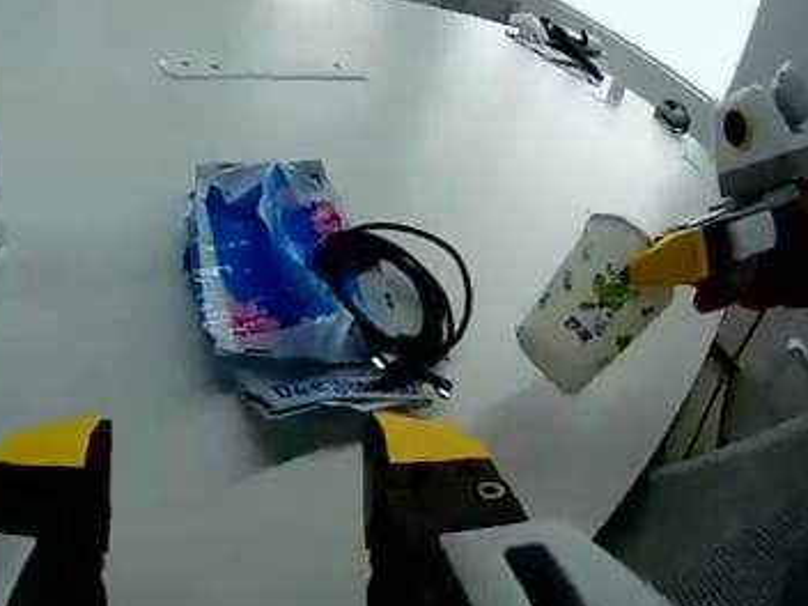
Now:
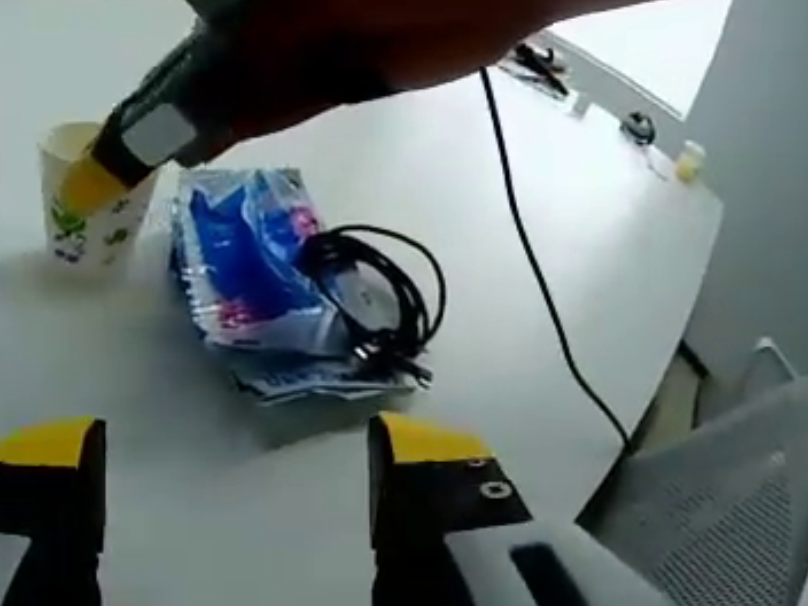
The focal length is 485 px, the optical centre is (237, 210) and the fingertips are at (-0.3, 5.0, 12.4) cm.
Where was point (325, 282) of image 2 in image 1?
[344, 283]
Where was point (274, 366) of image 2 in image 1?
[286, 374]
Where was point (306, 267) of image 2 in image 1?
[324, 269]
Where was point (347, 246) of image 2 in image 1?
[370, 245]
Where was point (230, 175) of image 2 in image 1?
[248, 170]
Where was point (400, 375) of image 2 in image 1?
[418, 384]
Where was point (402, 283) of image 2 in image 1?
[427, 284]
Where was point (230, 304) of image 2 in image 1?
[243, 308]
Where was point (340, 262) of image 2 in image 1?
[362, 261]
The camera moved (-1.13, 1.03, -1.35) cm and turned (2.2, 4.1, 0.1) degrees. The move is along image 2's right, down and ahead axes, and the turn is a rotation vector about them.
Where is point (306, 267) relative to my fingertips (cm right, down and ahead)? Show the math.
Same point in image 1: (324, 269)
Lens distortion: small
With the camera's turn undone = (324, 269) rotated by (-2.2, -4.1, -0.1) degrees = (289, 287)
Disparity in y = 287 - 267 = 20 px
Pixels from centre = 287 - 210 = 77 px
Depth = (focal length * move down - pixels from centre * move ahead) / disparity = (485 * 1.03 - 77 * (-1.35)) / 20 = (499.55 - (-103.95)) / 20 = 603.5 / 20 = 30.2 cm
Right of the camera = (x - centre x) * depth / focal length = (306 - 237) * 30.2 / 485 = 4.3 cm
Down from the camera = (y - centre y) * depth / focal length = (267 - 210) * 30.2 / 485 = 3.5 cm
From the fingertips = (right, down, depth) - fingertips = (4.3, 3.5, 30.2) - (-0.3, 5.0, 12.4) = (4.6, -1.5, 17.8) cm
Between the fingers? no
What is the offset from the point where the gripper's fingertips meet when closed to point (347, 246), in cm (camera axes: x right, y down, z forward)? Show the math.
Same point in image 1: (370, 245)
Lens distortion: small
With the camera's turn undone = (370, 245) rotated by (-2.2, -4.1, -0.1) degrees = (334, 263)
Disparity in y = 263 - 246 = 17 px
Pixels from centre = 263 - 210 = 53 px
Depth = (focal length * move down - pixels from centre * move ahead) / disparity = (485 * 1.03 - 53 * (-1.35)) / 17 = (499.55 - (-71.55)) / 17 = 571.1 / 17 = 33.6 cm
Right of the camera ~ 7.8 cm
Down from the camera ~ 2.6 cm
From the fingertips = (right, down, depth) - fingertips = (7.8, 2.6, 33.6) - (-0.3, 5.0, 12.4) = (8.1, -2.4, 21.2) cm
Between the fingers? no
